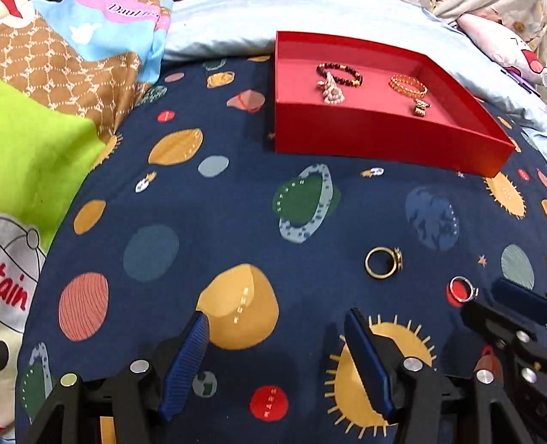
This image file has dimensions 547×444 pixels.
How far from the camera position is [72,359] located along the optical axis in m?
0.11

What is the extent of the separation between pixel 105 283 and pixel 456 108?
41.5 cm

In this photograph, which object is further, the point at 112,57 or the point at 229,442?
the point at 112,57

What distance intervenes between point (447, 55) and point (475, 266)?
0.53m

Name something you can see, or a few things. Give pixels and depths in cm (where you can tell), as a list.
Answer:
- dark bead bracelet (339, 73)
- red tray (382, 137): 18.8 cm
- silver ring (463, 288)
- gold bracelet (408, 86)
- gold ring (382, 261)
- light blue pillow (231, 17)

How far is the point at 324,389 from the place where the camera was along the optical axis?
11.4 cm

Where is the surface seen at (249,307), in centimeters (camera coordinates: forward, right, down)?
(13.8, -1.3, 4.6)

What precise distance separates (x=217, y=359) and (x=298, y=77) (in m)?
0.32

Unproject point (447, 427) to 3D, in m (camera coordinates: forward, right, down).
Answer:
(0.092, 0.103, 0.117)

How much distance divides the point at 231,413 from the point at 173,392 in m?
0.06

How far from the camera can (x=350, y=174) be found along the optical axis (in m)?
0.20

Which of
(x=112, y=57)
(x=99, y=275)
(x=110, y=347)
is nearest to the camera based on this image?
(x=110, y=347)

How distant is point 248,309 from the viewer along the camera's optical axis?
138 millimetres

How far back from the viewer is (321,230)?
167 millimetres

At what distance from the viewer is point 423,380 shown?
6.0 cm

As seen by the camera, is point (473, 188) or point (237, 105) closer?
point (473, 188)

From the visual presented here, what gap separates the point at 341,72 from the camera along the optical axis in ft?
1.05

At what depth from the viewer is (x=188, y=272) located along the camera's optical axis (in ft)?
0.49
